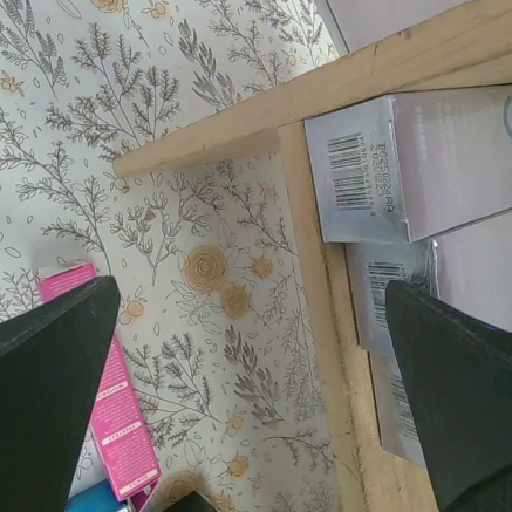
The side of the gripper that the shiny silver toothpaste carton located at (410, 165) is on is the right.
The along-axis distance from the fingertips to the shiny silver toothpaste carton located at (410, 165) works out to 0.018 m.
